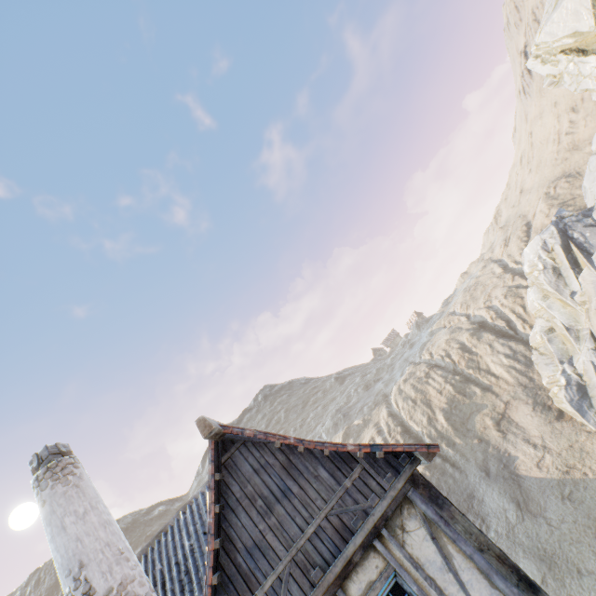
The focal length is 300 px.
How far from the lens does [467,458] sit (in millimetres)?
27531

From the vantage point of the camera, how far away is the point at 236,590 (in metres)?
4.51

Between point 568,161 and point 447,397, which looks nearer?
point 447,397

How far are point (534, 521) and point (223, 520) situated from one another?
24859 millimetres

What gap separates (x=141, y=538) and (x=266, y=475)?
102 metres

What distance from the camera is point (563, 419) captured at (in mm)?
22750

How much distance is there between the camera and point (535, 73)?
53562 mm

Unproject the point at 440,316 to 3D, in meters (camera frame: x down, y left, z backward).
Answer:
(3.79, -29.85, -62.22)

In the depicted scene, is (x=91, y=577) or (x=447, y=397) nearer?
(x=91, y=577)

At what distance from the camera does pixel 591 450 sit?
64.7ft

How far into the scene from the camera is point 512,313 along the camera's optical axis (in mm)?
33969

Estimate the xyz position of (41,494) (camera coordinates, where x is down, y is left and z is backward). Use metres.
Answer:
(3.42, 4.47, -5.20)

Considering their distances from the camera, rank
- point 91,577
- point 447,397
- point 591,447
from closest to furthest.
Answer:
point 91,577, point 591,447, point 447,397

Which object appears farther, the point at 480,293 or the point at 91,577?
the point at 480,293

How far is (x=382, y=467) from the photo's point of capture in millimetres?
5102

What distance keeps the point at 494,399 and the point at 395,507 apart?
31.4m

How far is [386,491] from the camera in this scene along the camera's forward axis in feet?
16.2

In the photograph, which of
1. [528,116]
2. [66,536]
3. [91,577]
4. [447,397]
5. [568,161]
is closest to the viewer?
[91,577]

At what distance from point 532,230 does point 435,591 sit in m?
48.1

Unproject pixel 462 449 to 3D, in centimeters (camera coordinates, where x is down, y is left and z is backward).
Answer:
(1458, -1584, -2872)

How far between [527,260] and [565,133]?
2779cm

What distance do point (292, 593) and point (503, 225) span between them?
216ft

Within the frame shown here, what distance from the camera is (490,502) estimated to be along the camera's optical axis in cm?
2303
